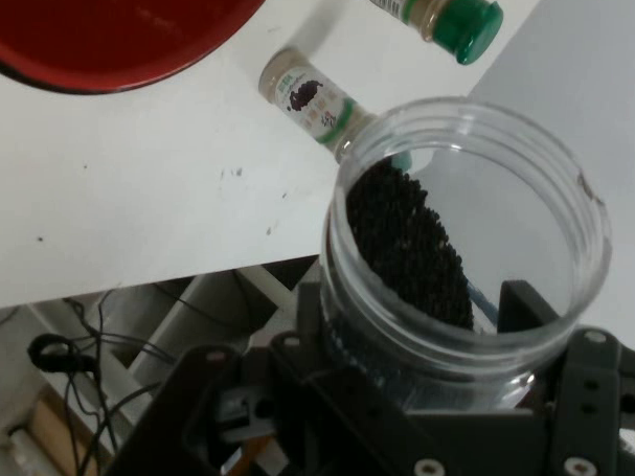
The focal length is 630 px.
Query: Along the viewing direction, how far away is the red plate at (107, 31)?
A: 2 inches
B: 9 inches
C: 4 inches
Result: B
Query: Along the viewing direction, how far away is the point at (267, 92)?
A: 29 inches
B: 9 inches
C: 16 inches
D: 5 inches
Result: C
Query: Along the viewing direction, how far away is the point at (267, 391)?
A: 9 inches
B: 5 inches
Result: B
Query: Along the viewing direction, how far away is the point at (335, 109)?
A: 15 inches
B: 11 inches
C: 5 inches
D: 7 inches
Result: A
Query: Along the viewing direction, how far away is the point at (307, 301)?
A: 7 inches
B: 11 inches
Result: A
Query: Along the viewing direction, how far away is the point at (77, 16)?
A: 15 inches
B: 9 inches
Result: B
Query: By what amount is the point at (233, 278) deeper than the point at (584, 381)?
A: 23 inches
B: 113 inches
C: 51 inches
D: 248 inches
Result: C
